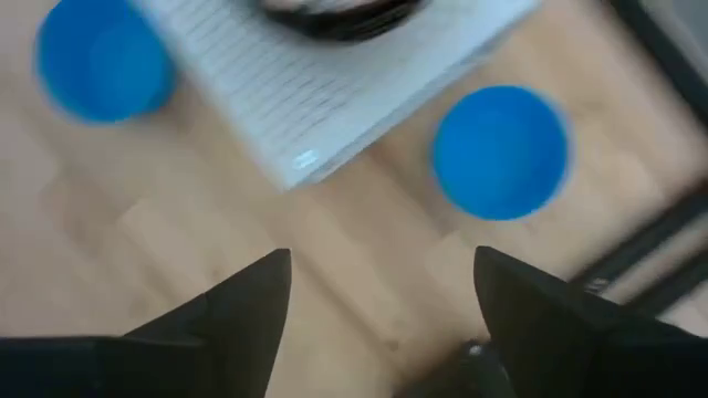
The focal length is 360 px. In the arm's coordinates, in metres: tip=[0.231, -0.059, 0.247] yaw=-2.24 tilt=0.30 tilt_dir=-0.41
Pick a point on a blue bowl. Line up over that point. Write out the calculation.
Blue bowl: at (500, 144)
Where the gripper would land: (382, 203)
Offset right in the picture ≈ 0.115 m
Offset up in the picture ≈ 0.059 m
Picture right, in the arm's axes = (cos(yaw), sin(yaw)) = (cos(-2.24), sin(-2.24)) = (-0.620, -0.784)
Picture up, in the arm's axes = (-sin(yaw), cos(yaw)) = (0.784, -0.620)
Move = offset right * picture right + offset up * picture up = 0.115 * (-0.620, -0.784) + 0.059 * (0.784, -0.620) = (-0.025, -0.127) m
Target = tip + move = (0.231, -0.059) + (-0.025, -0.127) = (0.206, -0.186) m
Length of the move = sqrt((-0.025)^2 + (-0.127)^2) = 0.129 m
Lined up before the move (within 0.02 m)? 0.129 >= 0.02, so no
